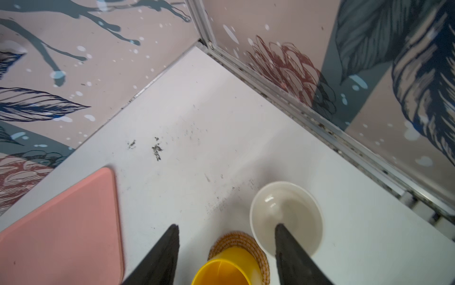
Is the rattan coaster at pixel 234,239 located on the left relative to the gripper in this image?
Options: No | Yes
No
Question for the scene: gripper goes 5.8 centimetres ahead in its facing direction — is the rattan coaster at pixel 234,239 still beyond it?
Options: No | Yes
Yes
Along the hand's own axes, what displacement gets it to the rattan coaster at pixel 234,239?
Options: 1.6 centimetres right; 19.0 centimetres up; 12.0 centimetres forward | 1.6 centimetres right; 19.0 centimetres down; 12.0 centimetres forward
1.6 centimetres right; 19.0 centimetres down; 12.0 centimetres forward
